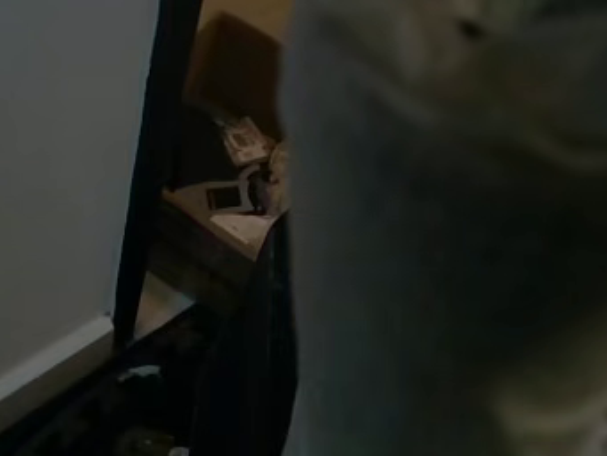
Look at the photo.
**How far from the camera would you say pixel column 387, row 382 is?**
~81 mm

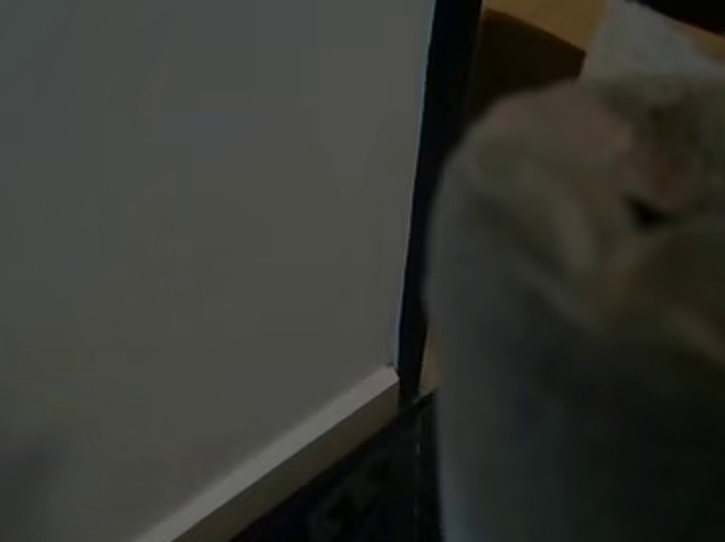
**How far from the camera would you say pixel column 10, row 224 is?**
~325 mm

